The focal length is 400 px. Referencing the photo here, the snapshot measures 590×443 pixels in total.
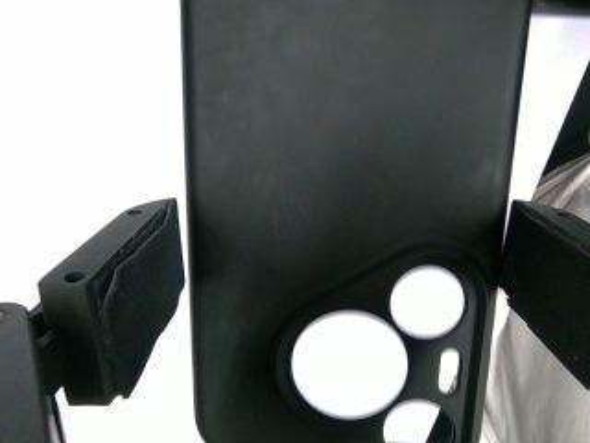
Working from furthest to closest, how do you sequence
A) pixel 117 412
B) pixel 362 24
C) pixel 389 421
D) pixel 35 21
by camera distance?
pixel 117 412
pixel 35 21
pixel 389 421
pixel 362 24

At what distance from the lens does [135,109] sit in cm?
19.1

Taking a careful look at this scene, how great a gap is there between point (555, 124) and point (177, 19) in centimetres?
21.0

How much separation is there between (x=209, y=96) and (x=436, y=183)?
0.152 ft

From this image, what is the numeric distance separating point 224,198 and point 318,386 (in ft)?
0.151

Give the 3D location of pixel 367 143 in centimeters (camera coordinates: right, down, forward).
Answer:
(1.4, -1.5, 7.6)

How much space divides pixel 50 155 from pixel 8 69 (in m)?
0.040

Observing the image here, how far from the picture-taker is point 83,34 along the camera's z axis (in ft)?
0.599

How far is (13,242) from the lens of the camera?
0.193 metres

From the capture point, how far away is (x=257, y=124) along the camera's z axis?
0.074 metres

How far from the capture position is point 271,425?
0.094 metres

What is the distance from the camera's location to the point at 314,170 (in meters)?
0.076

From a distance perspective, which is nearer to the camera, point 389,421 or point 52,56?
point 389,421

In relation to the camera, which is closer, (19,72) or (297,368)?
(297,368)

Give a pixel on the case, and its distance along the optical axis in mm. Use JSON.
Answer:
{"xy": [351, 167], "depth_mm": 77}

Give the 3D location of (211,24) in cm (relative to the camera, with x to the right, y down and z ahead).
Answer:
(-1.5, -3.4, 7.0)

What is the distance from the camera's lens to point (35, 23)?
0.180 metres

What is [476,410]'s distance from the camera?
9.9cm
